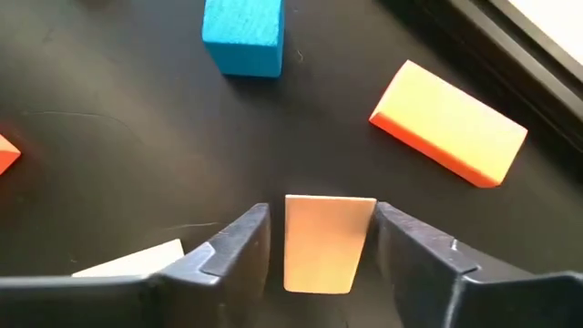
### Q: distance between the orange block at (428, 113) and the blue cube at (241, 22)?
Around 81mm

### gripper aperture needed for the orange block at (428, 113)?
Around 29mm

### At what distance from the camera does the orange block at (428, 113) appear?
Around 121mm

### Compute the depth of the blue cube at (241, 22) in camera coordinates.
Around 107mm

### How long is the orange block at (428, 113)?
Around 58mm

